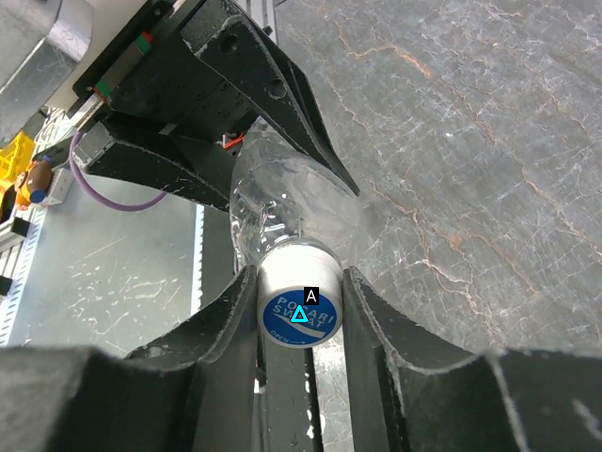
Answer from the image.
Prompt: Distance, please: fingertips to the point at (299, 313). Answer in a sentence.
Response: The gap from the gripper tips to the point at (299, 313) is around 20 millimeters.

